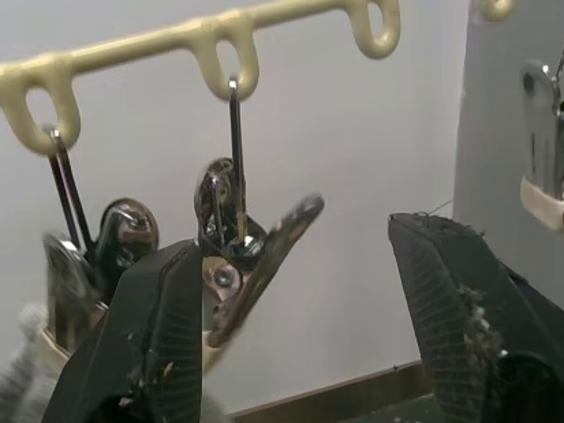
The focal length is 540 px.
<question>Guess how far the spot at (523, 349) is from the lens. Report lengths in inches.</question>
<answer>About 2.6 in.</answer>
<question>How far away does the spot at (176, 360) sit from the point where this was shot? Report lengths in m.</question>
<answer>About 0.077 m.</answer>
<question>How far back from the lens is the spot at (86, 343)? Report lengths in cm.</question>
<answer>About 7.4 cm.</answer>
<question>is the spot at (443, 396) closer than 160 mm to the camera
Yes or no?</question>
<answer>Yes.</answer>
